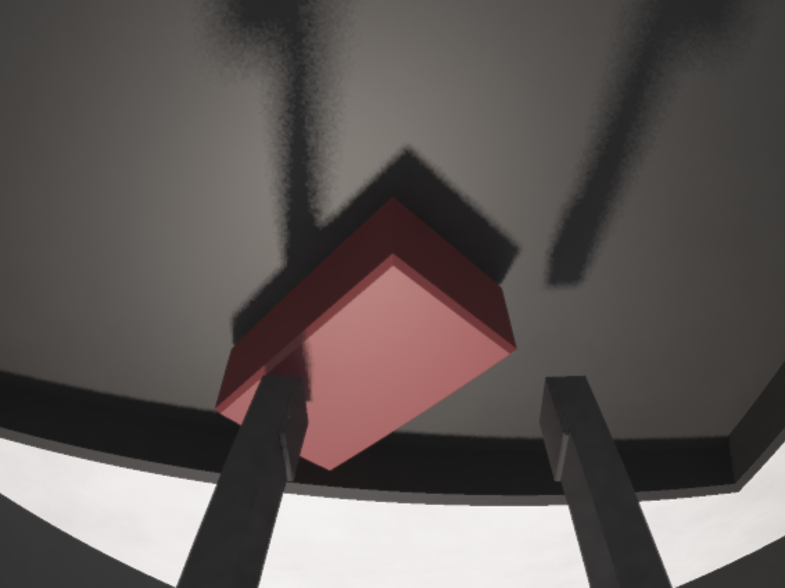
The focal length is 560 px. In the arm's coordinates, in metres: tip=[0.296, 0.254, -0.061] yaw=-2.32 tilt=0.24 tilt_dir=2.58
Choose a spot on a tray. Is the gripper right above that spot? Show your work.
Tray: at (447, 74)
Going straight down, the gripper lands at: (423, 388)
Offset right in the picture ≈ 0.006 m
Offset up in the picture ≈ 0.062 m
Picture right, in the arm's axes = (cos(yaw), sin(yaw)) = (cos(-2.32), sin(-2.32)) = (-0.681, -0.732)
Picture up, in the arm's axes = (-sin(yaw), cos(yaw)) = (0.732, -0.681)
Move = offset right × picture right + offset up × picture up = 0.006 × (-0.681, -0.732) + 0.062 × (0.732, -0.681) = (0.041, -0.047) m
Goal = tip + move = (0.296, 0.254) + (0.041, -0.047) = (0.337, 0.207) m
Distance to move = √(0.041² + (-0.047)²) = 0.062 m
Lined up (within 0.02 m)? 0.062 ≥ 0.02, so no
